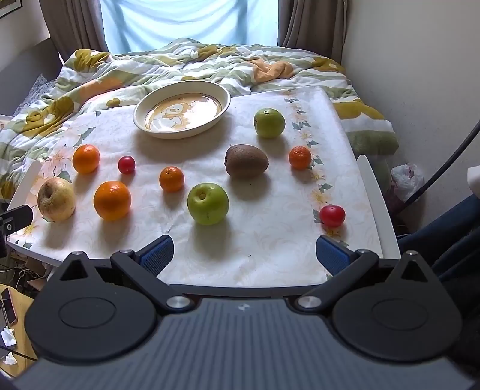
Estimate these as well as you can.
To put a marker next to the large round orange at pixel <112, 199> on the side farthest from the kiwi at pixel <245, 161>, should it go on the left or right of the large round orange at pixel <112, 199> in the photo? left
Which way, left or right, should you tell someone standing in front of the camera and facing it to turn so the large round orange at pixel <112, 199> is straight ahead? right
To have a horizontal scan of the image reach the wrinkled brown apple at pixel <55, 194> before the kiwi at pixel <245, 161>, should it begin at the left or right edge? left
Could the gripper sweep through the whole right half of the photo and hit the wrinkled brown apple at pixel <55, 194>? no
